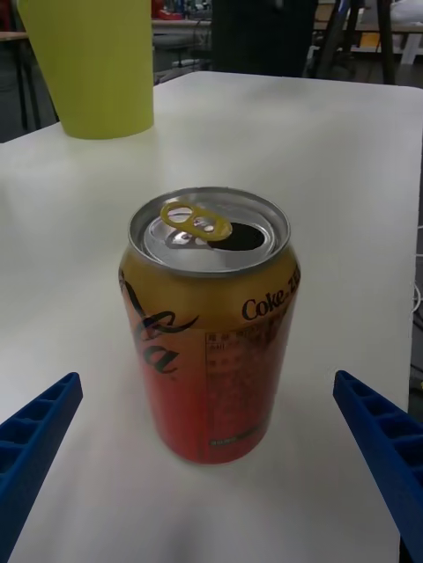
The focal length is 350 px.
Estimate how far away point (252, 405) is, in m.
0.146
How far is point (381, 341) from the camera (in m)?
0.238
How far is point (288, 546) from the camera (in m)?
0.152
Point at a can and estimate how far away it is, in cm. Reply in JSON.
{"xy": [209, 321], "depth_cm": 10.4}
